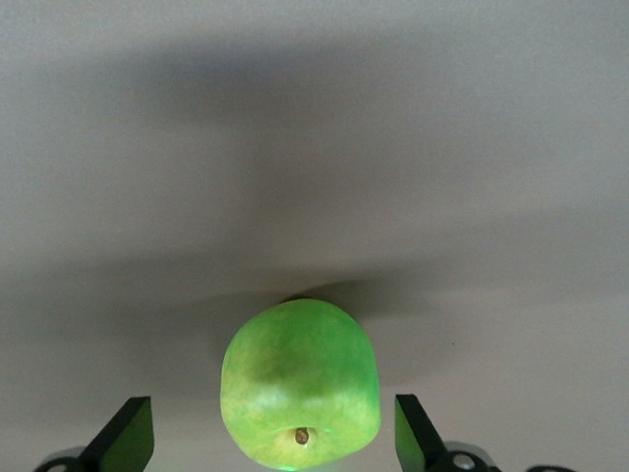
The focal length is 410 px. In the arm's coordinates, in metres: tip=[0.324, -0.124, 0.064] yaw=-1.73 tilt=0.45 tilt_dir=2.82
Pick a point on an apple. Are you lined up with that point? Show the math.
Apple: at (300, 381)
Where the gripper would land: (278, 366)
Offset right in the image ≈ 0.010 m
Offset up in the image ≈ -0.003 m
Image right, in the arm's axes = (cos(yaw), sin(yaw)) = (cos(-1.73), sin(-1.73)) = (-0.159, -0.987)
Image up, in the arm's axes = (-sin(yaw), cos(yaw)) = (0.987, -0.159)
Move = offset right · image right + offset up · image up = 0.010 · (-0.159, -0.987) + (-0.003) · (0.987, -0.159) = (-0.005, -0.009) m
Goal = tip + move = (0.324, -0.124) + (-0.005, -0.009) = (0.319, -0.133) m
Length of the move = √((-0.005)² + (-0.009)²) = 0.010 m
Lined up (within 0.02 m)? 0.010 < 0.02, so yes
